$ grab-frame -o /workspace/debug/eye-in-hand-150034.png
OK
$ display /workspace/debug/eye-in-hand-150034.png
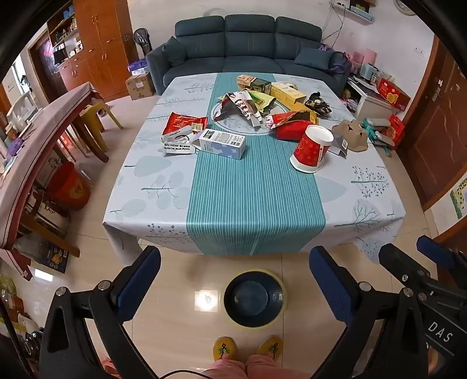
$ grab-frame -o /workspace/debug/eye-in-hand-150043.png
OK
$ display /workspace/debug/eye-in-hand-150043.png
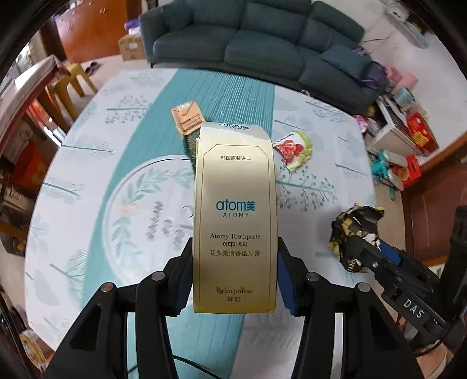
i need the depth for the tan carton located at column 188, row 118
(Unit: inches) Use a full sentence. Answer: From the viewpoint of this photo, the tan carton located at column 188, row 118 is 8.5 inches away.
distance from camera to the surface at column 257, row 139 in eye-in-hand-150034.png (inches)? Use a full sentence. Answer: The distance from the camera to the surface at column 257, row 139 in eye-in-hand-150034.png is 14.6 inches.
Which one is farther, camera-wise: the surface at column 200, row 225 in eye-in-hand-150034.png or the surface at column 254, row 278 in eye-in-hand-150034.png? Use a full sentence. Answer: Looking at the surface at column 200, row 225 in eye-in-hand-150034.png and the surface at column 254, row 278 in eye-in-hand-150034.png, the one further back is the surface at column 254, row 278 in eye-in-hand-150034.png.
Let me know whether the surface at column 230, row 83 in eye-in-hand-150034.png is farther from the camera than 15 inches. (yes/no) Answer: yes
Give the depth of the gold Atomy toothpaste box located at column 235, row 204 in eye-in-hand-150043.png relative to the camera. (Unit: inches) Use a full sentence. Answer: Measured from the camera, the gold Atomy toothpaste box located at column 235, row 204 in eye-in-hand-150043.png is 4.0 inches away.
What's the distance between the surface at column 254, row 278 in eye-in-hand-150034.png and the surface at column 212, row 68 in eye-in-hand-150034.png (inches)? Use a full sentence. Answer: Going straight from the surface at column 254, row 278 in eye-in-hand-150034.png to the surface at column 212, row 68 in eye-in-hand-150034.png covers 66.9 inches.
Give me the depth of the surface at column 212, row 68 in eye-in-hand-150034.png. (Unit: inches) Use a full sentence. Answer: The distance from the camera to the surface at column 212, row 68 in eye-in-hand-150034.png is 53.2 inches.
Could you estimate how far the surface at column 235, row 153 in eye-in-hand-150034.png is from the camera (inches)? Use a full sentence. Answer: In camera coordinates, the surface at column 235, row 153 in eye-in-hand-150034.png has a depth of 12.8 inches.
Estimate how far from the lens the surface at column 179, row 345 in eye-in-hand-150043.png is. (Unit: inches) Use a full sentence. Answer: From the lens, the surface at column 179, row 345 in eye-in-hand-150043.png is about 6.3 inches away.
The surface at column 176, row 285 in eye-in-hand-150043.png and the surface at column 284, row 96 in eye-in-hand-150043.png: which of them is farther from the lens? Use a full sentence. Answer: Of the surface at column 176, row 285 in eye-in-hand-150043.png and the surface at column 284, row 96 in eye-in-hand-150043.png, the one with the larger depth is the surface at column 284, row 96 in eye-in-hand-150043.png.
